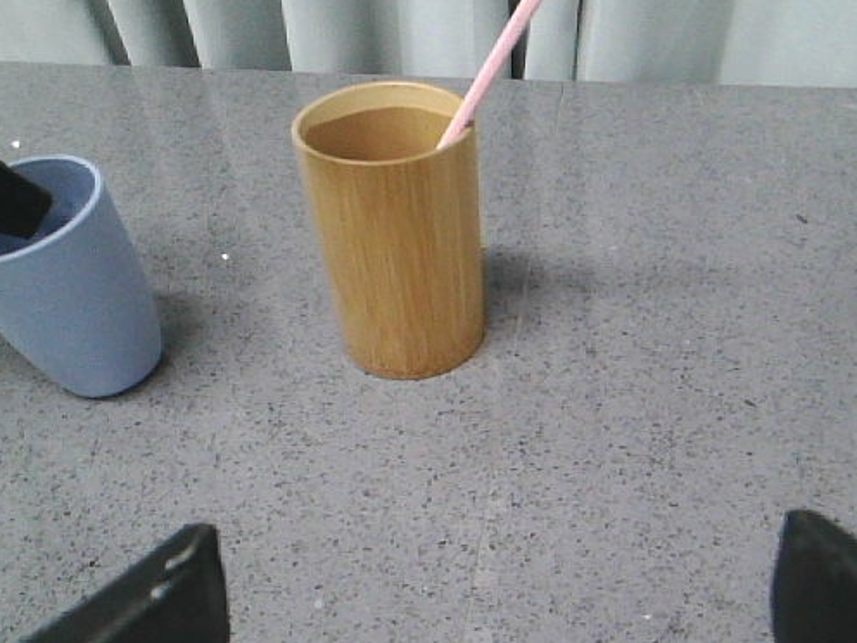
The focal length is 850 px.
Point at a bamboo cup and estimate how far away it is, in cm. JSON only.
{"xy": [393, 199], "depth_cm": 36.3}
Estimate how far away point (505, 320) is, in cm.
47.3
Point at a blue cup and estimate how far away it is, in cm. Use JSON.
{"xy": [63, 291], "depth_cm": 37.7}
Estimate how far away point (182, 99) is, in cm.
68.5
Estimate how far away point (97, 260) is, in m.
0.381
